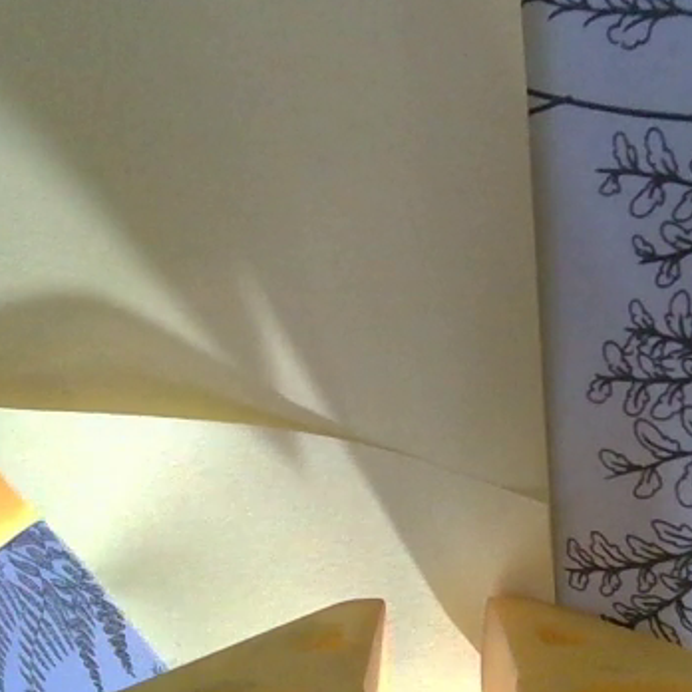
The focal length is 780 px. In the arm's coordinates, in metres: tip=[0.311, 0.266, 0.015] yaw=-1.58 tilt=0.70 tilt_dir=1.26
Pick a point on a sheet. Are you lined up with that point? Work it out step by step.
Sheet: at (231, 124)
Where the gripper would land if lowered straight down: (451, 629)
Error right in the image ≈ -0.032 m
Error up in the image ≈ 0.061 m
Image right, in the arm's axes = (cos(yaw), sin(yaw)) = (cos(-1.58), sin(-1.58)) = (-0.009, -1.000)
Image up, in the arm's axes = (-sin(yaw), cos(yaw)) = (1.000, -0.009)
Move = error right × image right + error up × image up = -0.032 × (-0.009, -1.000) + 0.061 × (1.000, -0.009) = (0.061, 0.031) m
New position = tip + move = (0.311, 0.266) + (0.061, 0.031) = (0.372, 0.297) m
Distance to move = √(0.061² + 0.031²) = 0.068 m
Lined up (within 0.02 m)? 0.068 ≥ 0.02, so no
